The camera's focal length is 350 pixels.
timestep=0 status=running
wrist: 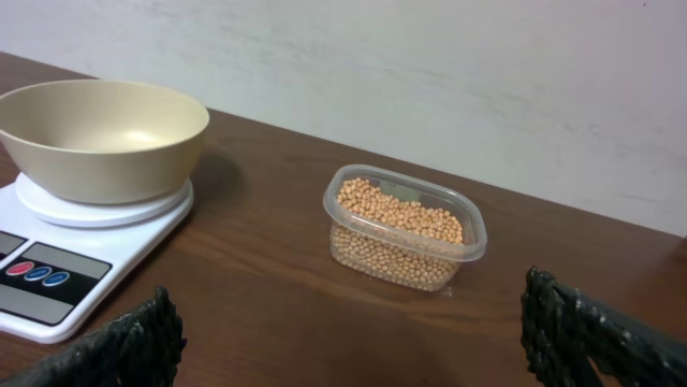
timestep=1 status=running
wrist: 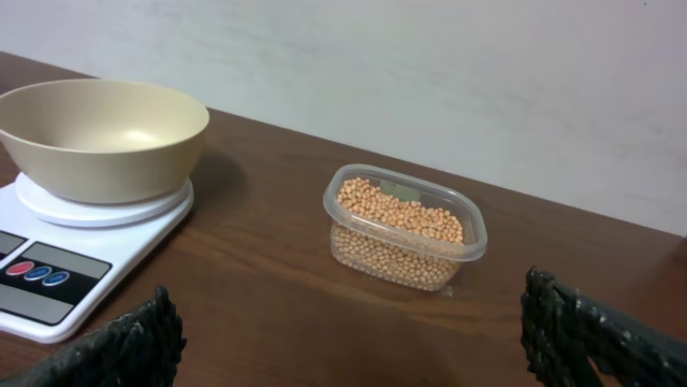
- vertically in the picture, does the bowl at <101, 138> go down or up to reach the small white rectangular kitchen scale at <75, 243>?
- Down.
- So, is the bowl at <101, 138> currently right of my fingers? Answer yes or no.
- No.
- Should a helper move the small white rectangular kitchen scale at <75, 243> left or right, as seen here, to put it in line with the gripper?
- Right.
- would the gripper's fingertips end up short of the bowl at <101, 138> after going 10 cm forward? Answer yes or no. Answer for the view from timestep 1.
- Yes.
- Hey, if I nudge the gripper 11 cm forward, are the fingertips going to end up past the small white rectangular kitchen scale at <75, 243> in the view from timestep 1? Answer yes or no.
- No.
